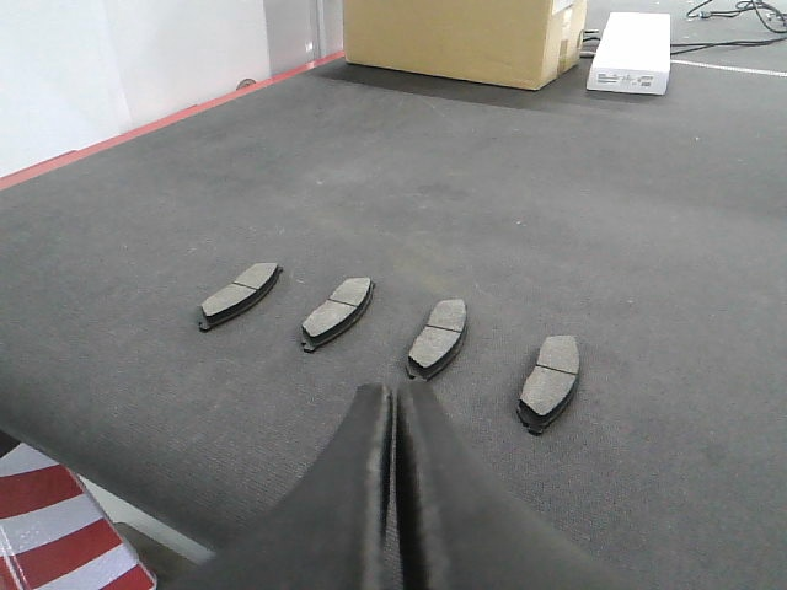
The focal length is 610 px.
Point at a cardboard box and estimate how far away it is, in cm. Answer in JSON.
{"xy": [518, 43], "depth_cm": 114.5}
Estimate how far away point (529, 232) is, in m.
0.701
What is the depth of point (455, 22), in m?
1.191
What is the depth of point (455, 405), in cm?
47.5
